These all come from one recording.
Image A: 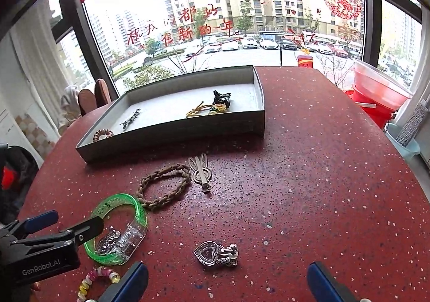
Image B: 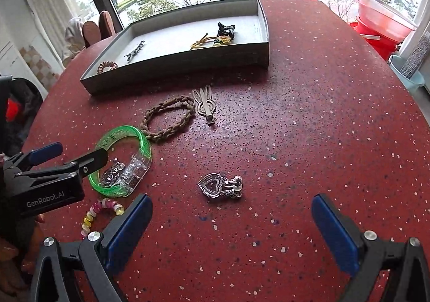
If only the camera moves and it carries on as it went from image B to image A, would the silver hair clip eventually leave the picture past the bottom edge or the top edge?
The bottom edge.
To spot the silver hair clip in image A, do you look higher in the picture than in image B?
No.
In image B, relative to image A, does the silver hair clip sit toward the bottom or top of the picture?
Top.
